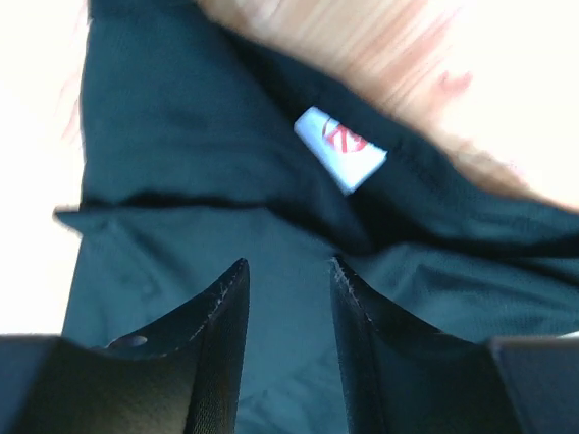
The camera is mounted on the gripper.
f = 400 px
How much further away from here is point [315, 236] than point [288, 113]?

1.0 inches

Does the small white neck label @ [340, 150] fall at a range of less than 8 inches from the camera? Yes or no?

Yes

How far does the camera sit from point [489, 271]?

5.7 inches

